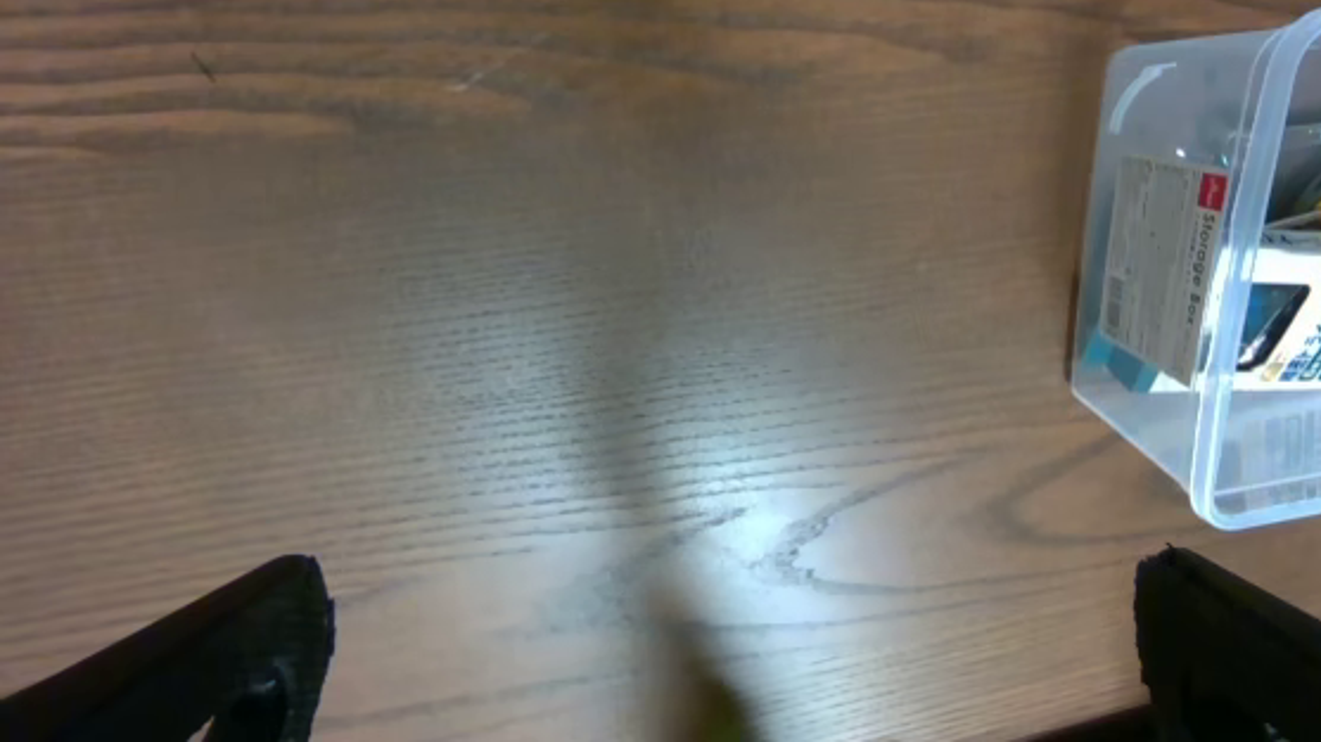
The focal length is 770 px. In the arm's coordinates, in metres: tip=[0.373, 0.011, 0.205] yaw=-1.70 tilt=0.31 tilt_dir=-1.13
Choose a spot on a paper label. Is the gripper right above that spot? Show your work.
Paper label: pixel (1172, 193)
Going straight down, the gripper lands at: (613, 246)
Error right in the picture ≈ 0.201 m
Error up in the picture ≈ 0.024 m
Picture right, in the arm's axes = (cos(yaw), sin(yaw)) = (cos(-1.70), sin(-1.70)) = (-0.129, -0.992)
Picture up, in the arm's axes = (-sin(yaw), cos(yaw)) = (0.992, -0.129)
Move = error right × picture right + error up × picture up = 0.201 × (-0.129, -0.992) + 0.024 × (0.992, -0.129) = (-0.002, -0.202) m
Goal = tip + move = (0.373, 0.011) + (-0.002, -0.202) = (0.371, -0.191) m
Distance to move = √((-0.002)² + (-0.202)²) = 0.202 m
Lined up (within 0.02 m)? 0.202 ≥ 0.02, so no
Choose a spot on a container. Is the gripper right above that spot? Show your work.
Container: pixel (1277, 456)
Going straight down, the gripper lands at: (613, 246)
Error right in the picture ≈ 0.274 m
Error up in the picture ≈ -0.090 m
Picture right, in the arm's axes = (cos(yaw), sin(yaw)) = (cos(-1.70), sin(-1.70)) = (-0.129, -0.992)
Picture up, in the arm's axes = (-sin(yaw), cos(yaw)) = (0.992, -0.129)
Move = error right × picture right + error up × picture up = 0.274 × (-0.129, -0.992) + (-0.090) × (0.992, -0.129) = (-0.125, -0.260) m
Goal = tip + move = (0.373, 0.011) + (-0.125, -0.260) = (0.248, -0.249) m
Distance to move = √((-0.125)² + (-0.260)²) = 0.288 m
Lined up (within 0.02 m)? 0.288 ≥ 0.02, so no
